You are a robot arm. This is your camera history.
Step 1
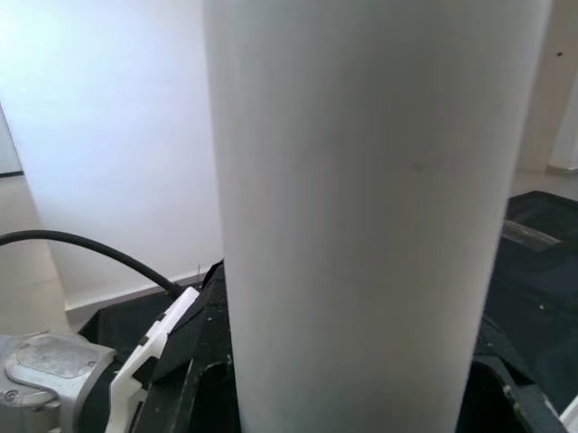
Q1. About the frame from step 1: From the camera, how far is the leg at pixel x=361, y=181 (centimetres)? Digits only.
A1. 4.7

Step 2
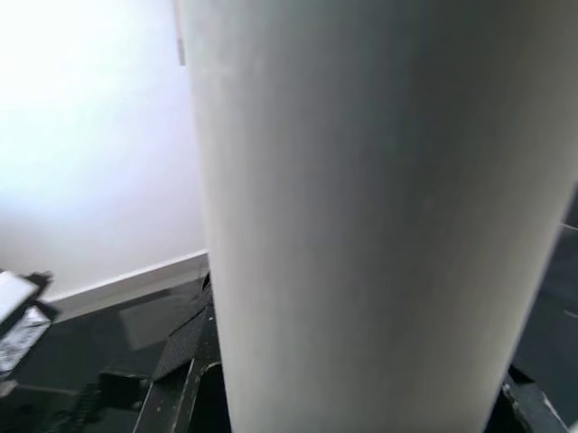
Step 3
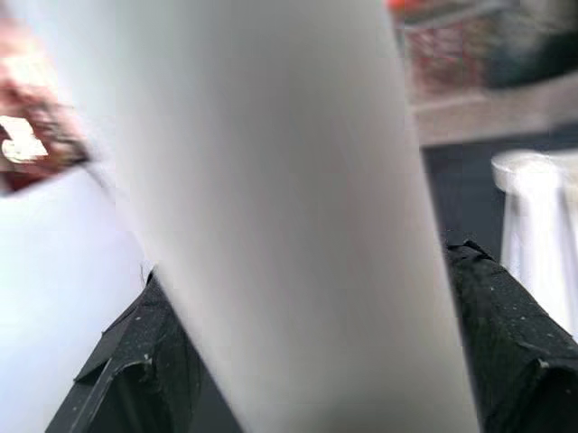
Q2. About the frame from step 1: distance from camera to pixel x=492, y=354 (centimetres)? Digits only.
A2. 6.5

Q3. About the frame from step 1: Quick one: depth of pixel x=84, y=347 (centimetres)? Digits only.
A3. 22.7

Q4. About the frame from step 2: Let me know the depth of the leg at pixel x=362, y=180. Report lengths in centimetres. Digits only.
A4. 4.4

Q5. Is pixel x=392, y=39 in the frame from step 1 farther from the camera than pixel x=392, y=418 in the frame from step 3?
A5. no

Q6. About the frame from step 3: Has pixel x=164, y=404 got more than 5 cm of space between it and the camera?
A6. yes

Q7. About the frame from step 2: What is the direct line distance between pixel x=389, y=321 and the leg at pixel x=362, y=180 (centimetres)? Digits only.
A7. 2.1

